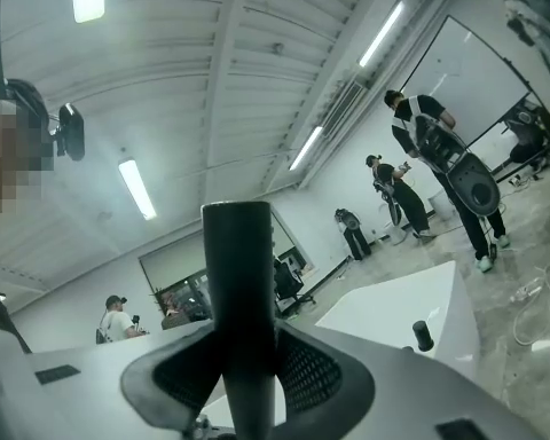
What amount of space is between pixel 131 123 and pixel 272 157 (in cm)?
262.5

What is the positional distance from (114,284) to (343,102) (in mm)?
5388

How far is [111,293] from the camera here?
2.166 meters

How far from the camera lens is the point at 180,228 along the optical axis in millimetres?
3364

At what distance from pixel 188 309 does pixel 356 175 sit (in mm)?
4601

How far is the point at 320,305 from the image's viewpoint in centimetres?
275.2

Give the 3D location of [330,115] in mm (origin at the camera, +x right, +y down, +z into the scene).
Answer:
(1090, -2006, 3070)

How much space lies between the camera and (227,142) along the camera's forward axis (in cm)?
239.3

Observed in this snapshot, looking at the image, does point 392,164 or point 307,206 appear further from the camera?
point 307,206

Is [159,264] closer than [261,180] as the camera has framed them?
Yes

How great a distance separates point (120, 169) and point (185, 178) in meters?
1.175

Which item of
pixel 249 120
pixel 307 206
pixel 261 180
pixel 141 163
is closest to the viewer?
pixel 141 163

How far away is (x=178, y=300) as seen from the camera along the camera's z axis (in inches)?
108.48

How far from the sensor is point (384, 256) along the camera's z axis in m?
2.961

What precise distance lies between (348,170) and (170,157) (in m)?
3.723

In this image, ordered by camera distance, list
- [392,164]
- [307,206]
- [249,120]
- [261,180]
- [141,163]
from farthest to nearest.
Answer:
[307,206] → [261,180] → [392,164] → [249,120] → [141,163]

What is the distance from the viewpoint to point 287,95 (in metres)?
2.266

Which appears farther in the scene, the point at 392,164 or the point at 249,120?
the point at 392,164

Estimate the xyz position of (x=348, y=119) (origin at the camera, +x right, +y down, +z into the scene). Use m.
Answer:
(1.510, -2.019, 3.200)

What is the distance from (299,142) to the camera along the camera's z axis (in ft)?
10.971

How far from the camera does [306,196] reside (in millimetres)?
5067

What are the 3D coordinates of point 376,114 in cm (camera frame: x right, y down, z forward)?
(204.6, -211.9, 302.1)

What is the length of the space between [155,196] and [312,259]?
11.795ft
